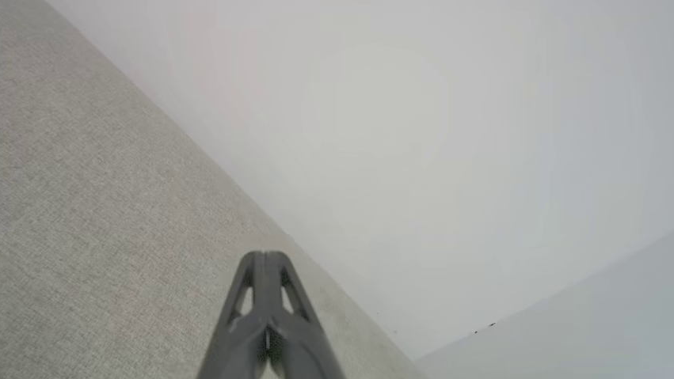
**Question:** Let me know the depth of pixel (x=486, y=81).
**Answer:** Approximately 60.1 centimeters.

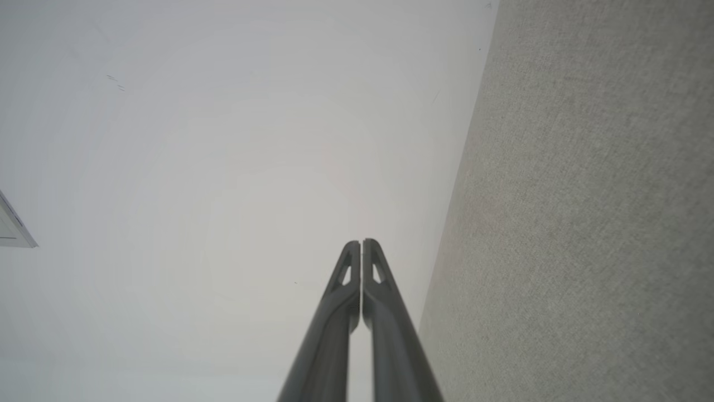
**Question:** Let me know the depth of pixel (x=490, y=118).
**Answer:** Approximately 30.5 centimeters.

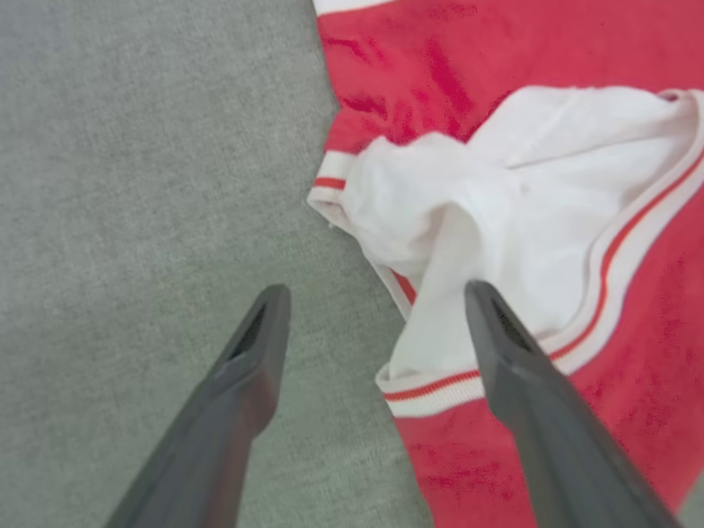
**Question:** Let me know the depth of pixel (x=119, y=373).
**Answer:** Approximately 15.9 centimeters.

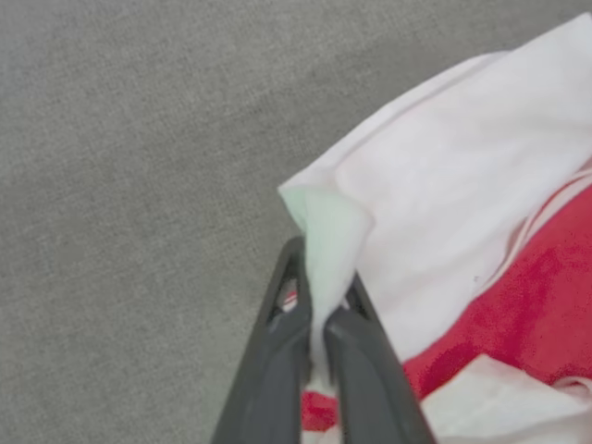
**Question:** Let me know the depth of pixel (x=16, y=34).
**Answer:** Approximately 22.0 centimeters.

